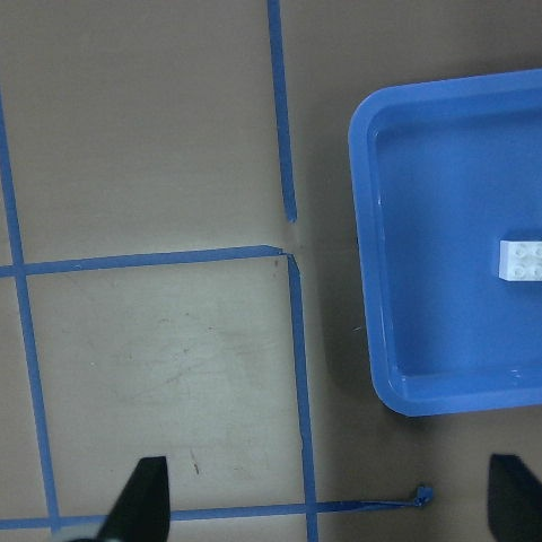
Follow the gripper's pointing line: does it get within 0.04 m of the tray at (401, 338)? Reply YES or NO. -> NO
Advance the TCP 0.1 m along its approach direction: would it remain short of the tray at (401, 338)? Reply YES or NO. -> YES
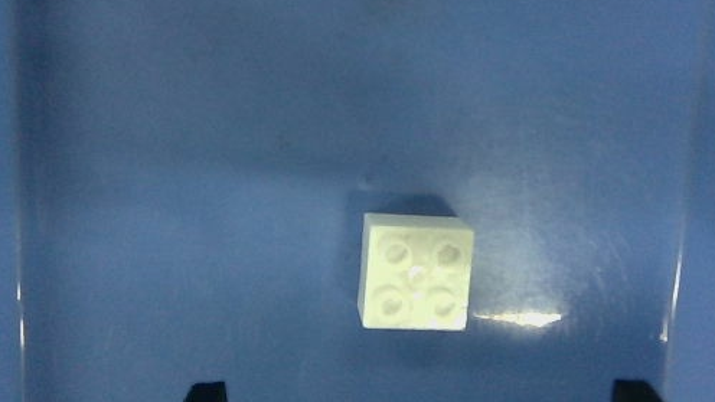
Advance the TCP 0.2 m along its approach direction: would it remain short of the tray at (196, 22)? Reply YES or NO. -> NO
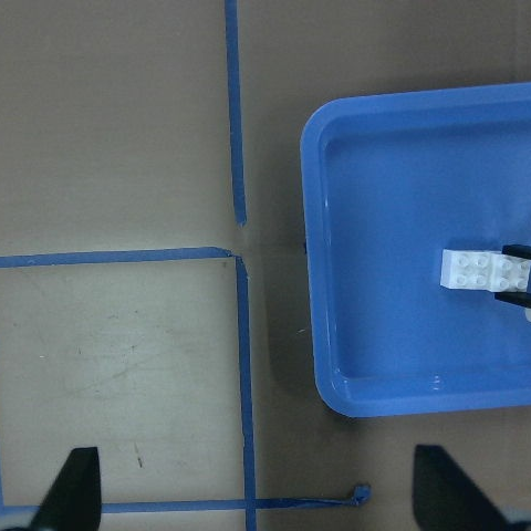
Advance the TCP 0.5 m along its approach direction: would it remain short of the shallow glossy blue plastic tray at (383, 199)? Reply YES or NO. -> NO
